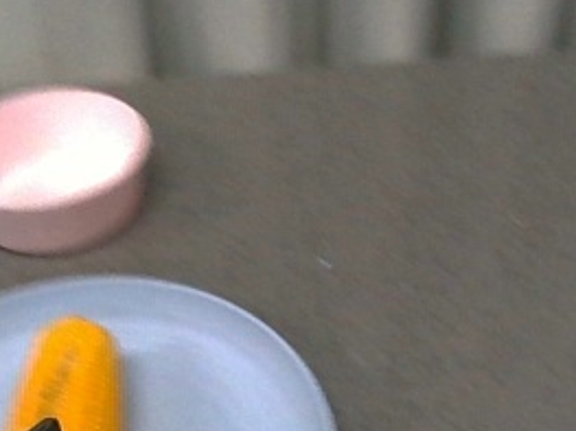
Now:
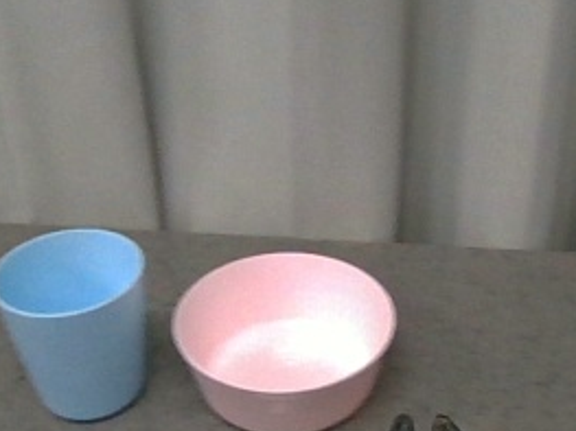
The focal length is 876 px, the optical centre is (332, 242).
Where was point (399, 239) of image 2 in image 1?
[156, 73]
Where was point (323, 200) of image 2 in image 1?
[73, 44]
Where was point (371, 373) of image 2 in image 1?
[133, 187]
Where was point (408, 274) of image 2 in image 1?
[165, 102]
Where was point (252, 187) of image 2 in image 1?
[1, 39]
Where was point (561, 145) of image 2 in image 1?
out of view
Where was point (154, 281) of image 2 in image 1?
out of view
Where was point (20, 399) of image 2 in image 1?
out of view
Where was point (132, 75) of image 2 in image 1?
out of view
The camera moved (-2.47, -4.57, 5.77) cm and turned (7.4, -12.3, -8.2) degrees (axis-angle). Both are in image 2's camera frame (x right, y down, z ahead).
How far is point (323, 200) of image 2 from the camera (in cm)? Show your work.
In image 1: (73, 44)
Lens distortion: small
Without the rotation = (73, 44) rotated by (-7.4, 12.3, 8.2) degrees = (292, 145)
Shift in y = 145 - 200 = -55 px
Pixels from centre = 145 - 242 = -97 px
Depth = (focal length · move down - pixels from centre · move ahead) / shift = (876 · (-4.57) - (-97) · 5.77) / (-55) = (-4003.32 - (-559.69)) / (-55) = -3443.63 / (-55) = 62.6 cm
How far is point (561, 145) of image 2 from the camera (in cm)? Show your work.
In image 1: out of view, so can't triangulate
Depth ≈ 60.0 cm
